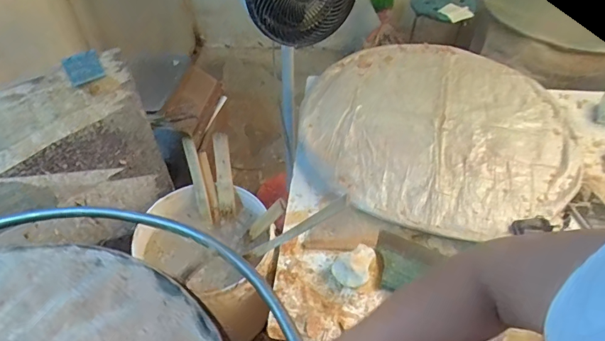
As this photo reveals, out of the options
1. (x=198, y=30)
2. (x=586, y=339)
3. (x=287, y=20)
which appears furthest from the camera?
(x=198, y=30)

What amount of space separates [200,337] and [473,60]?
3.348 ft

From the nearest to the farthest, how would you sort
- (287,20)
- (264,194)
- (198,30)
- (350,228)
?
(350,228), (287,20), (264,194), (198,30)

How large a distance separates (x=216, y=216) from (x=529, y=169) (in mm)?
709

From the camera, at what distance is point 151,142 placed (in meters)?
1.00

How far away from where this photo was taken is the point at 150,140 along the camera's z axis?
100.0 centimetres

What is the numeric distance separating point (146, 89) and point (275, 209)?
2.848 ft

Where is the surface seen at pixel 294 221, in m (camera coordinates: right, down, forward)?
(-0.018, 0.110, 0.914)

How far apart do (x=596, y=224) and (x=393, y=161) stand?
445mm

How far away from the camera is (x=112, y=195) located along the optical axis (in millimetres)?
1008

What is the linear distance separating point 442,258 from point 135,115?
0.73 meters

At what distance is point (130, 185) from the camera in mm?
1024

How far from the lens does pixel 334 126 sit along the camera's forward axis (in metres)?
1.07

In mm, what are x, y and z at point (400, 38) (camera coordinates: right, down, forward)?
(512, -695, 2211)

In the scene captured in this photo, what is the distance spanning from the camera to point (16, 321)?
1.826 feet

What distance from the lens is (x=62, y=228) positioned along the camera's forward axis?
3.184 feet

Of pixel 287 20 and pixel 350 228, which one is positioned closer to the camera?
pixel 350 228

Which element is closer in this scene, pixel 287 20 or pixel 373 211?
pixel 373 211

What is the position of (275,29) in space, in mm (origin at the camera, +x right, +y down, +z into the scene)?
(-67, -343, 1026)

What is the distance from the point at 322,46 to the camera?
2.60 metres

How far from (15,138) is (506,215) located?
0.99 m

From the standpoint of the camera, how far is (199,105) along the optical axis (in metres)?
1.44

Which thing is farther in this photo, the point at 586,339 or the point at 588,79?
the point at 588,79
